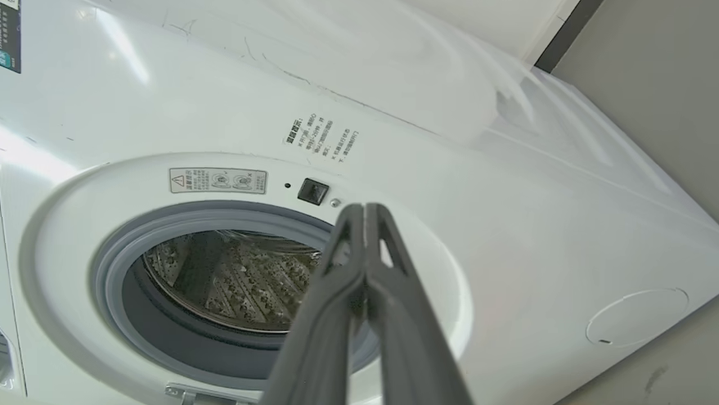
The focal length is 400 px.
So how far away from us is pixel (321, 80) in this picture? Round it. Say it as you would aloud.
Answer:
eleven inches
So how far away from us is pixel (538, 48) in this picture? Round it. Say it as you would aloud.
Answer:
thirty-four inches
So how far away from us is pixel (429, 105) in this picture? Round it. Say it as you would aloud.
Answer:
thirteen inches
